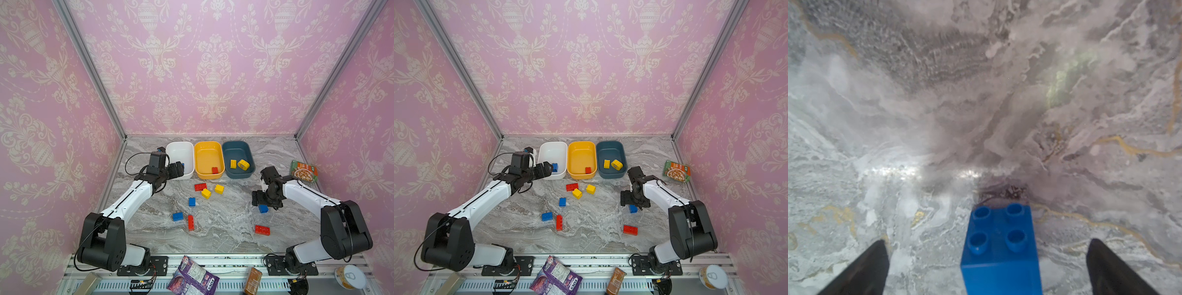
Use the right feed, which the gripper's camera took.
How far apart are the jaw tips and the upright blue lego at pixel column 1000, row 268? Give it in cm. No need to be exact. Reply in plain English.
Something like 1 cm.
